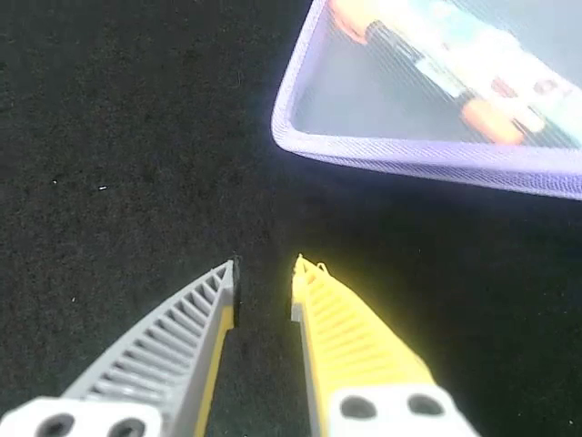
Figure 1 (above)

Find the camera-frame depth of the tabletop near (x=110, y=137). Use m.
That's 0.239 metres.
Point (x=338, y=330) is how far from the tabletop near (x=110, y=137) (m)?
0.193 metres
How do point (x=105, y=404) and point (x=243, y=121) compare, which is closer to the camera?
Point (x=105, y=404) is the nearer one.
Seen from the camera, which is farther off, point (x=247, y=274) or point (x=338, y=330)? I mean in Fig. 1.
Point (x=247, y=274) is the farther one.
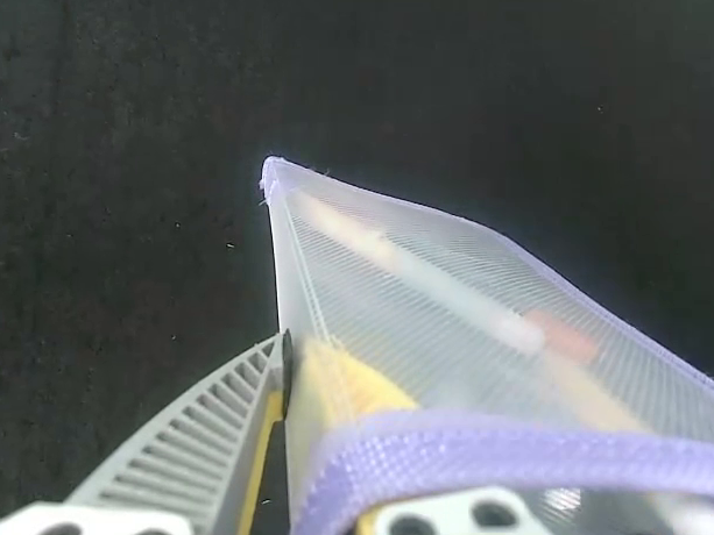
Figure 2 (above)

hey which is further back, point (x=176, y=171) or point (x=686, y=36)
Point (x=686, y=36), by depth.
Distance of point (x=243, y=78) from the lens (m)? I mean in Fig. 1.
0.251 metres.
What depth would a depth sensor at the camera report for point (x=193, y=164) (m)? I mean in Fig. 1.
Roughly 0.232 metres.
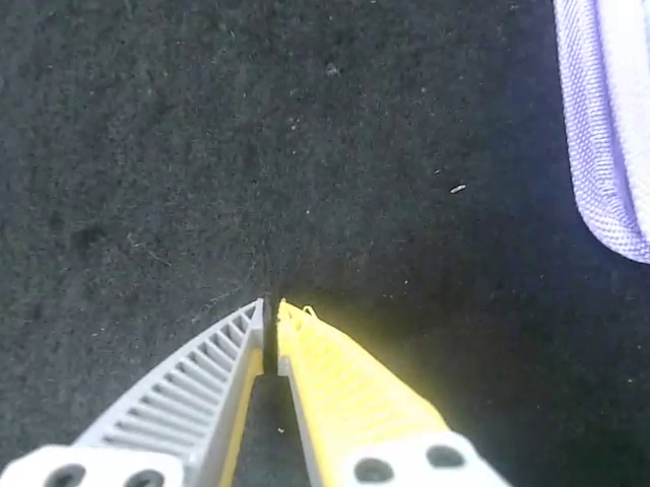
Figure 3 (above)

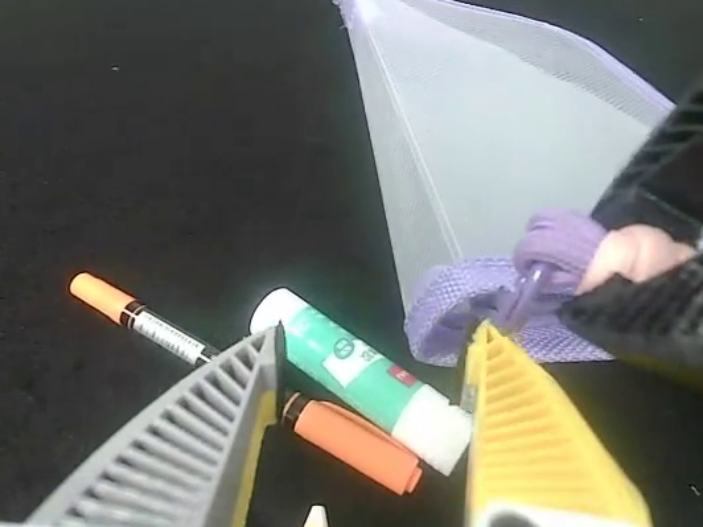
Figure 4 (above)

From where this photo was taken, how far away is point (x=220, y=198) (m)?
That's 0.272 metres.
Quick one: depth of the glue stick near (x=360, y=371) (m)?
It's 0.203 metres away.
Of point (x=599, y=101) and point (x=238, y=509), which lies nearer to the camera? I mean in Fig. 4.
Point (x=238, y=509) is nearer.
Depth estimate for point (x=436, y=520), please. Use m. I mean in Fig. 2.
About 0.071 metres from the camera.
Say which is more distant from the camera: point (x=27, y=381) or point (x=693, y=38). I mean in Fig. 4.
My answer is point (x=693, y=38).
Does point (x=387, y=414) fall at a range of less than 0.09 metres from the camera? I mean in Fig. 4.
No.
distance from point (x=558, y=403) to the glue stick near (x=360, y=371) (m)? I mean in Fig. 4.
Roughly 0.105 metres in a straight line.
